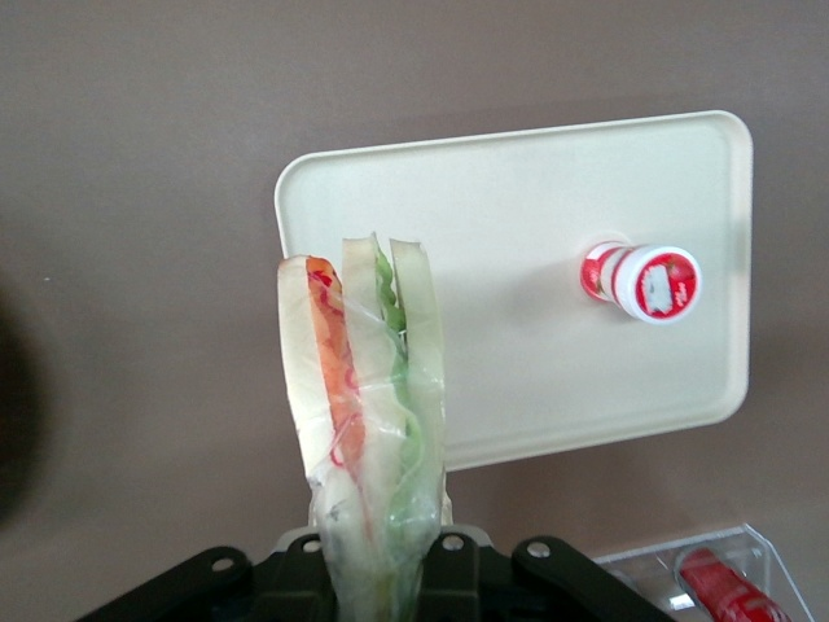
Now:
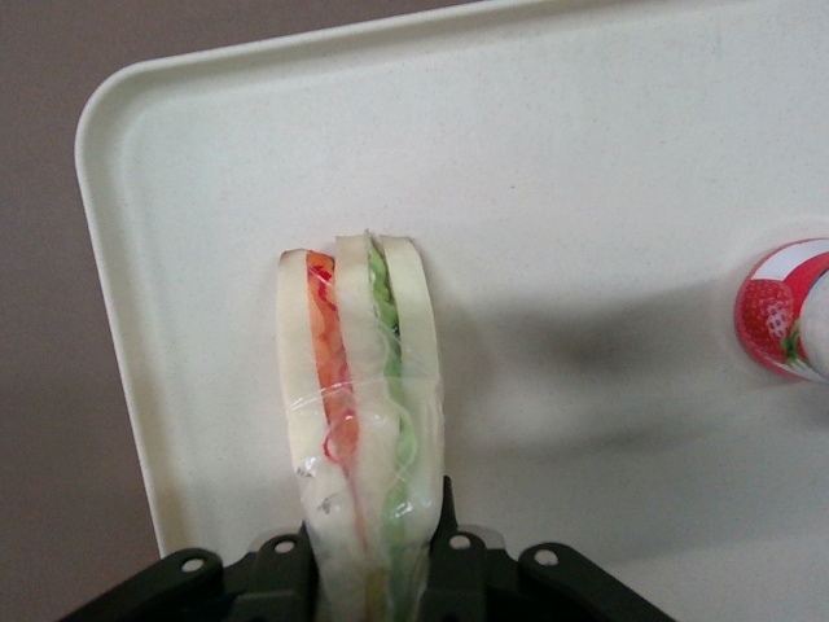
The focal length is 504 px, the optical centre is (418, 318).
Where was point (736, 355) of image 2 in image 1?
[581, 292]
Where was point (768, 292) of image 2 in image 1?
[591, 264]
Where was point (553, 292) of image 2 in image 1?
[503, 264]
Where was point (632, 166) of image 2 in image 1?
[537, 207]
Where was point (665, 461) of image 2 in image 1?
[551, 342]
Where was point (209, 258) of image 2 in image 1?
[335, 248]
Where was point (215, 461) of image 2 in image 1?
hidden
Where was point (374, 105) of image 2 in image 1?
[421, 175]
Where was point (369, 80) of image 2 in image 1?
[419, 164]
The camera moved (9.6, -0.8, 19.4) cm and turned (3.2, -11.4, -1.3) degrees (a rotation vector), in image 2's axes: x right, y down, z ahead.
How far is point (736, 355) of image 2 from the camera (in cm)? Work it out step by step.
Match in image 1: (581, 292)
Lens distortion: small
Without the rotation = (581, 292) rotated by (-3.2, 11.4, 1.3) degrees = (701, 324)
Shift in x = 701 - 736 = -35 px
Pixels from centre = 701 - 418 = 283 px
Depth = (focal length * move right - pixels from centre * move ahead) / shift = (504 * 9.6 - 283 * 19.4) / (-35) = (4838.4 - 5490.2) / (-35) = -651.8 / (-35) = 18.6 cm
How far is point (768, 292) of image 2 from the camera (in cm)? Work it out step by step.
Match in image 1: (591, 264)
Lens distortion: small
Without the rotation = (591, 264) rotated by (-3.2, 11.4, 1.3) degrees = (713, 294)
Shift in x = 713 - 768 = -55 px
Pixels from centre = 713 - 418 = 295 px
Depth = (focal length * move right - pixels from centre * move ahead) / shift = (504 * 9.6 - 295 * 19.4) / (-55) = (4838.4 - 5723) / (-55) = -884.6 / (-55) = 16.1 cm
